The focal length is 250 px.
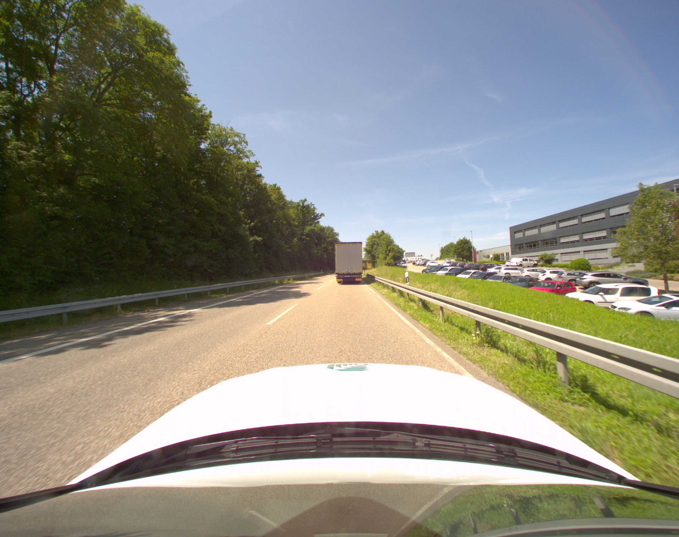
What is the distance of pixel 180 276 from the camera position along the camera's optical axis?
65.5 feet

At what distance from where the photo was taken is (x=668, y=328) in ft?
23.9

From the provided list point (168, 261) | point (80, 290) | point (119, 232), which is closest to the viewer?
point (80, 290)

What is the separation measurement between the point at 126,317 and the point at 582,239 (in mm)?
67466

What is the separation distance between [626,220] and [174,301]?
33735 millimetres

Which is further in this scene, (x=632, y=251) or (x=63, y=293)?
(x=632, y=251)

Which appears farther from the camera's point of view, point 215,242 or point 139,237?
point 215,242

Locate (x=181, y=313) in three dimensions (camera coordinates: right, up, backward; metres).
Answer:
(-6.12, -1.71, -9.55)

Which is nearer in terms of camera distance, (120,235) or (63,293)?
(63,293)

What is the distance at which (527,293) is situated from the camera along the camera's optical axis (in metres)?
12.7

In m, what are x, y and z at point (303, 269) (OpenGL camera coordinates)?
(-9.72, -0.58, -61.13)

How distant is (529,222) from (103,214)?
76.6 meters

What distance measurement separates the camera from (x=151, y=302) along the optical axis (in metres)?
12.6

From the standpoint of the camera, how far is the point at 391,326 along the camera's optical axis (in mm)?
6636

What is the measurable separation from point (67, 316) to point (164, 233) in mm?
10480

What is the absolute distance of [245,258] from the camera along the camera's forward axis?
29851mm

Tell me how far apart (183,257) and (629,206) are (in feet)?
117

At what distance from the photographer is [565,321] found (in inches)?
278

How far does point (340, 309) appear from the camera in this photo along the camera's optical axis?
9.38 m

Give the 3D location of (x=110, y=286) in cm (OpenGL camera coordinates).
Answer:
(-1305, -107, -1417)

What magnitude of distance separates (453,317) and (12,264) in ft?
53.8

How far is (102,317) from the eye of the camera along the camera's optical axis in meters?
9.91

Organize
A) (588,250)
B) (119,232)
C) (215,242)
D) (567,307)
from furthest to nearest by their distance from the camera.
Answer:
(588,250) > (215,242) > (119,232) > (567,307)
